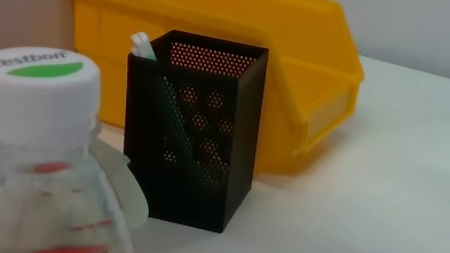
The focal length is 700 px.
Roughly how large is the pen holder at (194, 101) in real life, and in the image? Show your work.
True size ≈ 13.0 cm
Edge pixels: (177, 222), (201, 36)
Size in pixels = sqrt((201 - 177)^2 + (222 - 36)^2) = 188 px
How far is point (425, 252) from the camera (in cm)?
47.5
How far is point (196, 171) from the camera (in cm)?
44.5
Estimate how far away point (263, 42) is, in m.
0.488
